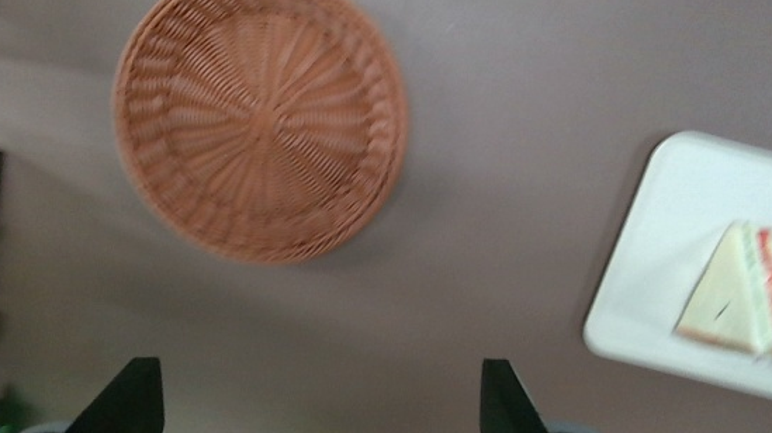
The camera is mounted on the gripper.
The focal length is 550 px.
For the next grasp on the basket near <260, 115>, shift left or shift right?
It's left for the basket near <260, 115>.
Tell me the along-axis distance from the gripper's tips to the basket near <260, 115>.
The basket near <260, 115> is 43 cm ahead.
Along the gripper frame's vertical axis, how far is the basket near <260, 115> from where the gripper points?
It's 6 cm up in the gripper's frame.
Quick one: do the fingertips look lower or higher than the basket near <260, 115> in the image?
The fingertips are lower in the image.
